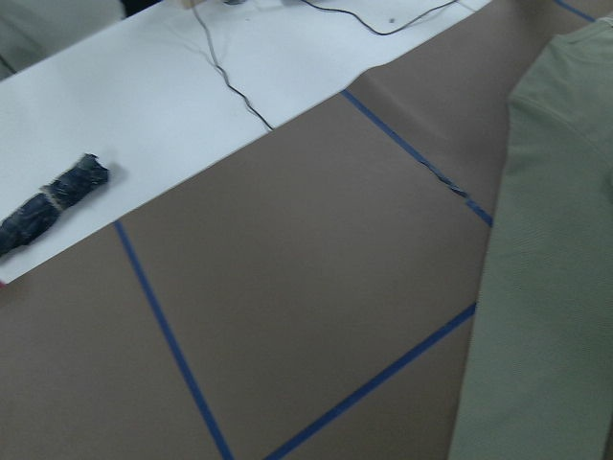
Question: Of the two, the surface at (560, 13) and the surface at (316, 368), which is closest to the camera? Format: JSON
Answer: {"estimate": "surface at (316, 368)"}

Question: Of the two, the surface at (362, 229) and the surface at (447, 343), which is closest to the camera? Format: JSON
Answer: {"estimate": "surface at (447, 343)"}

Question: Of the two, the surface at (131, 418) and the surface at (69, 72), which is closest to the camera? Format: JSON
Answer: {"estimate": "surface at (131, 418)"}

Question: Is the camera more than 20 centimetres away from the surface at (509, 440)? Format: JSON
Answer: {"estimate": true}

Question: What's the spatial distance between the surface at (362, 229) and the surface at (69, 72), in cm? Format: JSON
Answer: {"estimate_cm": 85.2}

